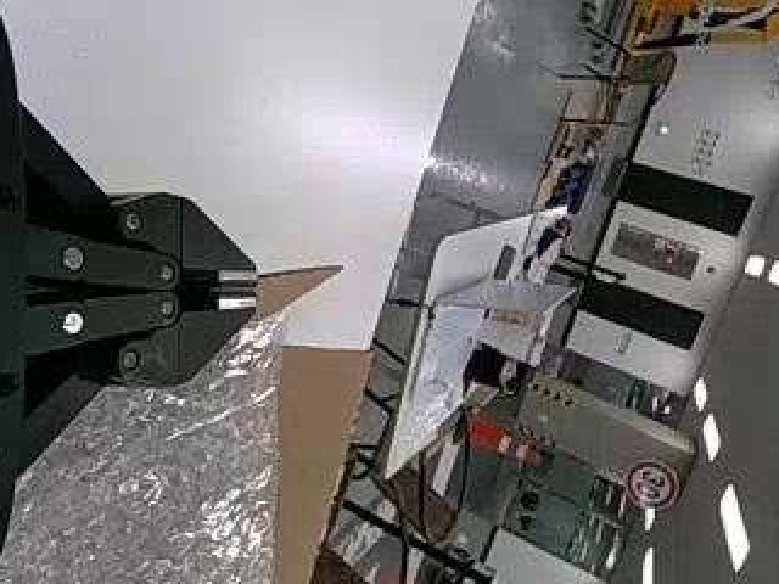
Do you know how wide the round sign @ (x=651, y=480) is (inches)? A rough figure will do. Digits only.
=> 17
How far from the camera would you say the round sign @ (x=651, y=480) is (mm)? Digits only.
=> 4645
